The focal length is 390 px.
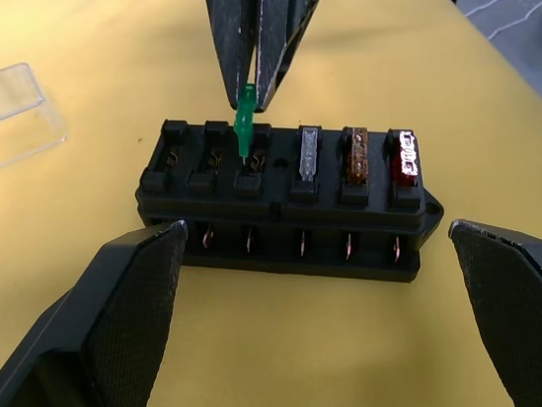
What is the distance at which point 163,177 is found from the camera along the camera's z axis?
5.12 inches

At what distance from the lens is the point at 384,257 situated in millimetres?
132

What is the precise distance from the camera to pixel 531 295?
6.8cm

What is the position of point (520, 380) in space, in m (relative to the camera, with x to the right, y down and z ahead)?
(0.047, 0.033, 0.071)

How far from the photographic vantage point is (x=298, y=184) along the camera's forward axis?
123 millimetres

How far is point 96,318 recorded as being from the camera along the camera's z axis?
0.059 metres

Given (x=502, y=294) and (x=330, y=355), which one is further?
(x=330, y=355)

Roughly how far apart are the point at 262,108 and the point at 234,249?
50mm

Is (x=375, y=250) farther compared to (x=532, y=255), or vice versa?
(x=375, y=250)

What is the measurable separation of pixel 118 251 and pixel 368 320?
3.34 inches

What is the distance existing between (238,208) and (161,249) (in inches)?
1.79

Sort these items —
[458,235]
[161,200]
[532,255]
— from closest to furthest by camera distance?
[532,255] < [458,235] < [161,200]

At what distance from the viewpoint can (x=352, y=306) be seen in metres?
0.130

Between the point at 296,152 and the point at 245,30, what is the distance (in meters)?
0.046

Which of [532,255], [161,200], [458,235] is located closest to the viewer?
[532,255]

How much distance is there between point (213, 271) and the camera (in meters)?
0.142

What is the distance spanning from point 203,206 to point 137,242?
1.99 inches

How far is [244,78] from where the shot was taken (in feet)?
0.374

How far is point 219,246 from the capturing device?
0.140 m

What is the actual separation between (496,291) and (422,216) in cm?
4.2

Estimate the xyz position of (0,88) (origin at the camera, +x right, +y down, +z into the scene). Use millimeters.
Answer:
(-145, -62, 211)

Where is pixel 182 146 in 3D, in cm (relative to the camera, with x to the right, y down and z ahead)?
(-3.3, -2.1, 14.4)

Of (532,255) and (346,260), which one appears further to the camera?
(346,260)
